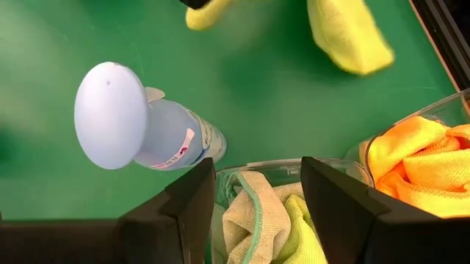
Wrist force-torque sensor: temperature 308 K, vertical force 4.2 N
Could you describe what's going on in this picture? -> A dark two-fingered gripper is poised over a green surface, near clear containers holding folded cloths. A bottle with a pale rounded top stands to the left, and more yellow fabric is visible near the top of the view.
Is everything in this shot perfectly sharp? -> No, some parts look soft or blurry, such as the yellow fabric near the top.
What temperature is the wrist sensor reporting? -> 308 K
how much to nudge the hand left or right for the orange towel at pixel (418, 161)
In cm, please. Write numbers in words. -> Right eighteen centimetres.
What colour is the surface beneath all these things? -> It's green.
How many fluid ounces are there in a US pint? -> There are 16 US fluid ounces in a US pint.
